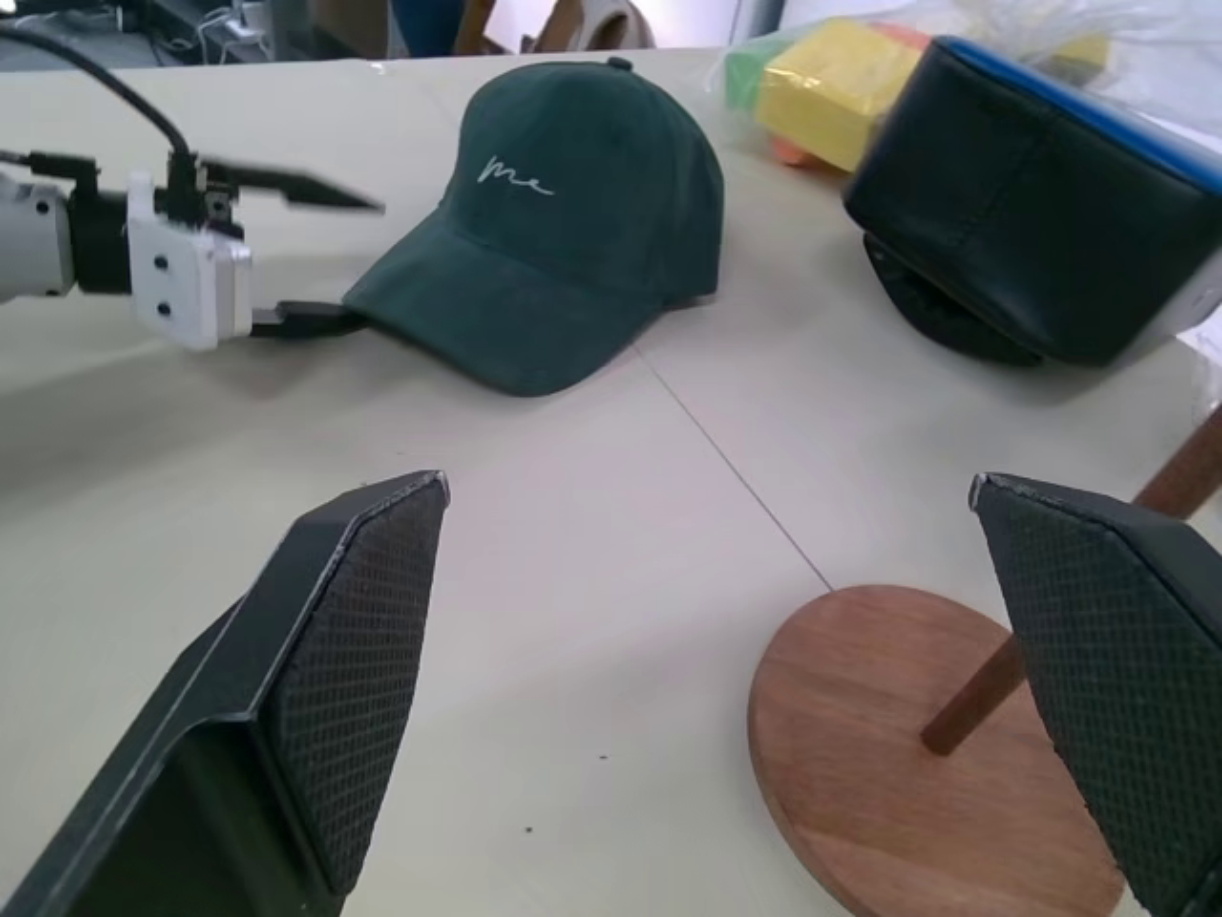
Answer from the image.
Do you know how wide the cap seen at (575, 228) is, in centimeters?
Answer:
I'd put it at 15.5 cm.
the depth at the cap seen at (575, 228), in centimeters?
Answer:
It's roughly 42.1 cm from the lens.
